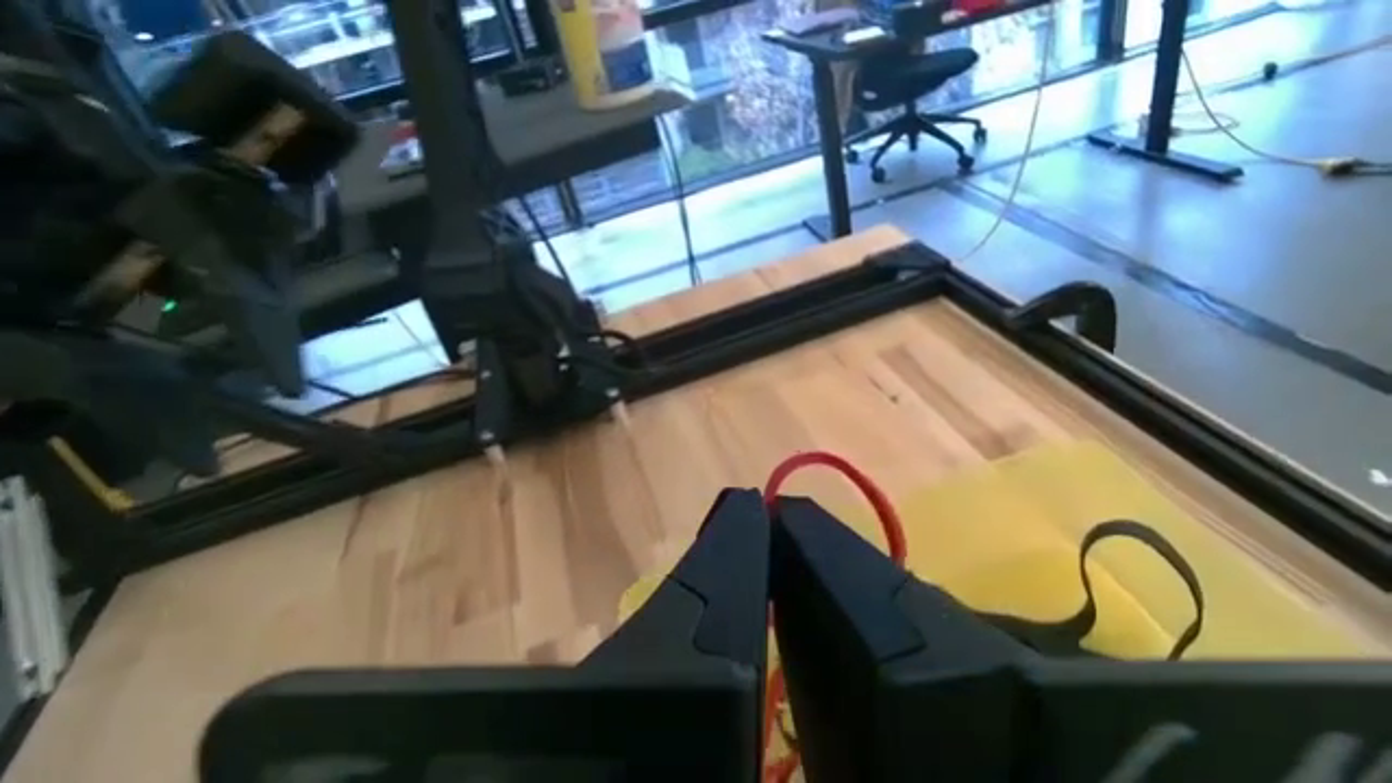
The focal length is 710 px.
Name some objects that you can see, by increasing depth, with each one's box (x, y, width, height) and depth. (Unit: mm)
1. yellow cloth: [833, 442, 542, 217]; 399 mm
2. yellow white container: [550, 0, 107, 111]; 909 mm
3. black desk: [763, 0, 288, 241]; 2159 mm
4. black desk: [1088, 0, 156, 183]; 2906 mm
5. black office chair: [850, 48, 137, 135]; 3269 mm

